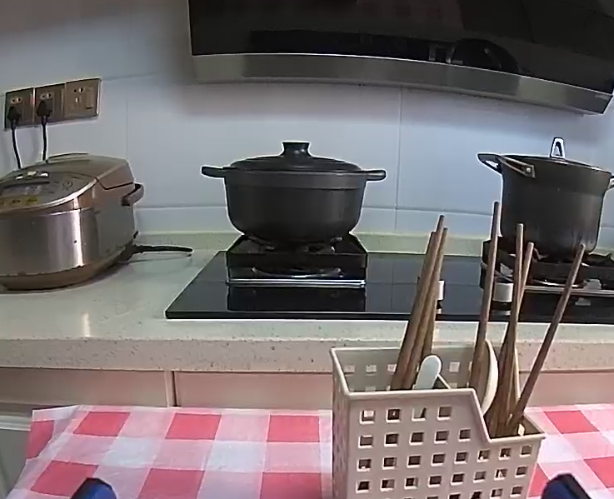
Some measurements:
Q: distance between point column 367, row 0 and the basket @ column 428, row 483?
About 34.2 inches
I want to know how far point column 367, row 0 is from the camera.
About 35.5 inches
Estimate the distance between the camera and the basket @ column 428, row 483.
About 12.5 inches
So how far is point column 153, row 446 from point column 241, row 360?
About 5.4 inches
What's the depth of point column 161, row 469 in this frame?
About 18.0 inches
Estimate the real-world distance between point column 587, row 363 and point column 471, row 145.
About 26.6 inches
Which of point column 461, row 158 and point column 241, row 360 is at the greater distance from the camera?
Point column 461, row 158
